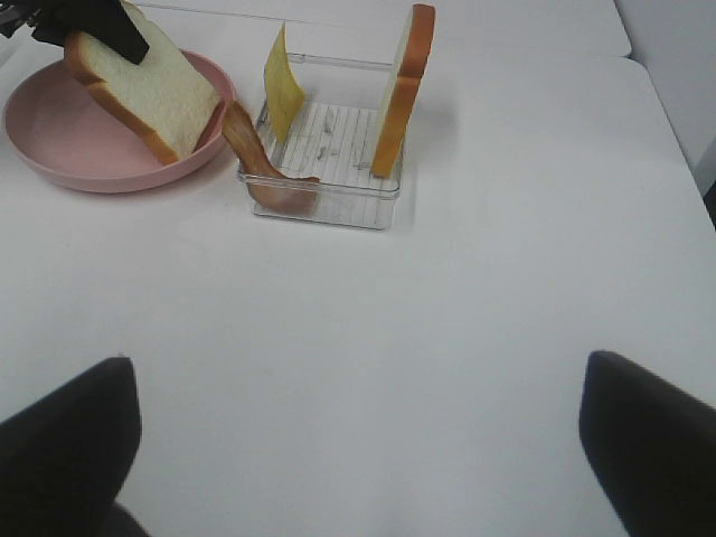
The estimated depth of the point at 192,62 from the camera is 585 millimetres.
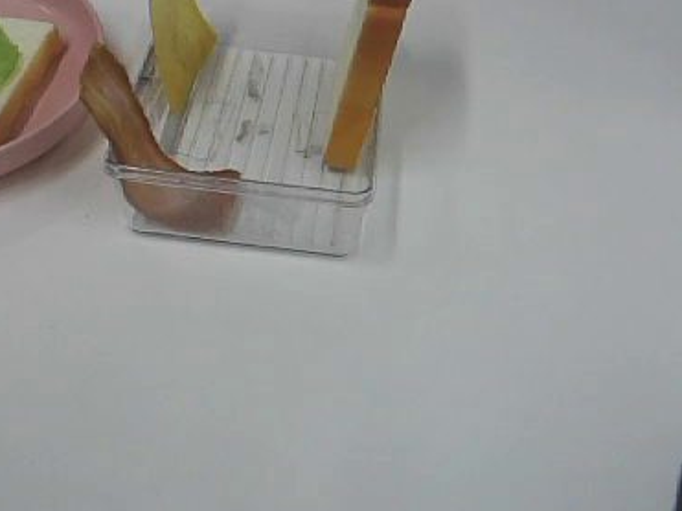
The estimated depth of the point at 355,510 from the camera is 383 millimetres.
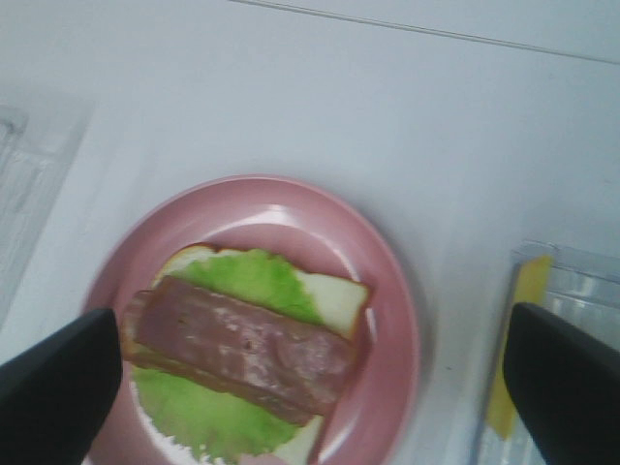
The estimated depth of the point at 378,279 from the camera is 293 millimetres.
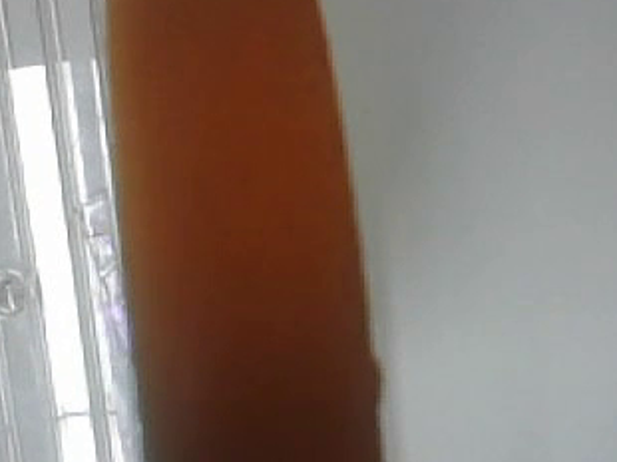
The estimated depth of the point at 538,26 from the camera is 210 millimetres.
